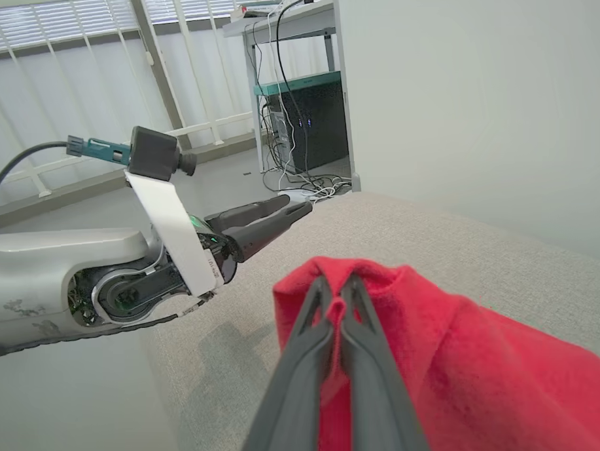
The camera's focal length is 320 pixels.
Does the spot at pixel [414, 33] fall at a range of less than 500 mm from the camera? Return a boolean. false
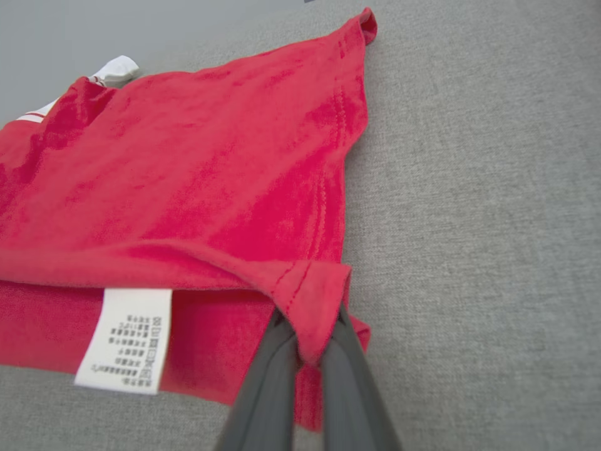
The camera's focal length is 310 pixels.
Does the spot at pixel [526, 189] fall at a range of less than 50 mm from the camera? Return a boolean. false
